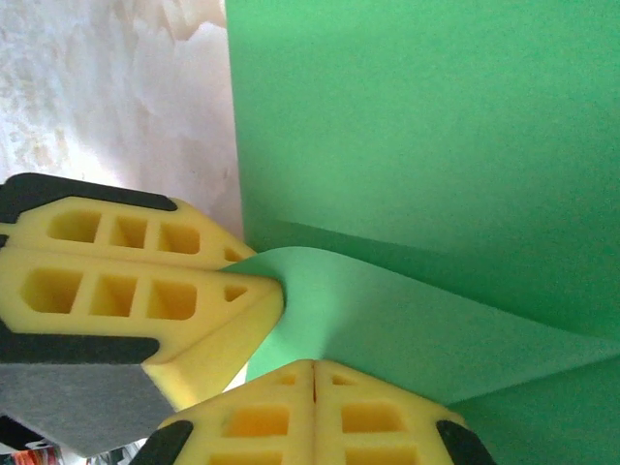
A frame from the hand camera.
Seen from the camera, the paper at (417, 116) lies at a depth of 69 mm.
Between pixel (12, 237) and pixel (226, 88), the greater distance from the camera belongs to pixel (226, 88).
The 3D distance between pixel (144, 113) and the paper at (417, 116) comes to 116 mm.
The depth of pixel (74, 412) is 81 mm.
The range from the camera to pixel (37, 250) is 82 mm.
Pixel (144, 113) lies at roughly 145 mm from the camera.
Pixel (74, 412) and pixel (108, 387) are 13 mm apart.
